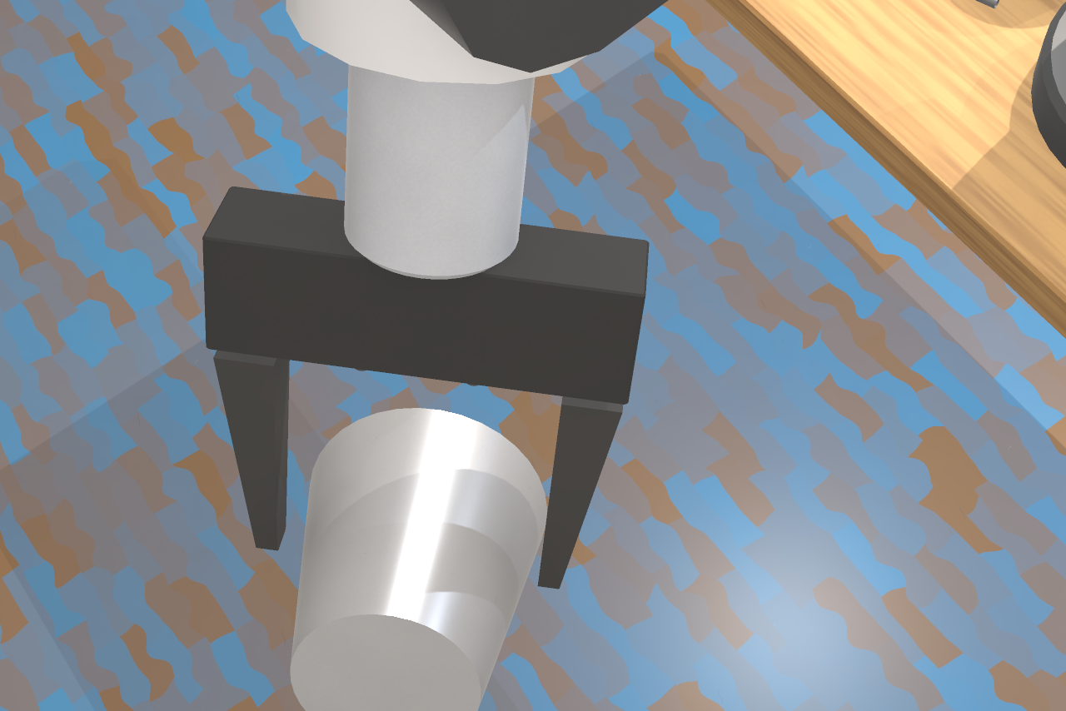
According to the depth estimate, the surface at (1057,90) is 0.77 meters from the camera.
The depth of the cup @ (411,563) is 0.49 meters.
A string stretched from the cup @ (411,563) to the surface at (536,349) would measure 0.09 meters.
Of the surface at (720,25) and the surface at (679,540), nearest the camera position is the surface at (679,540).
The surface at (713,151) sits 1.86 meters from the camera.
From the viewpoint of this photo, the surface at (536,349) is 0.45 meters away.
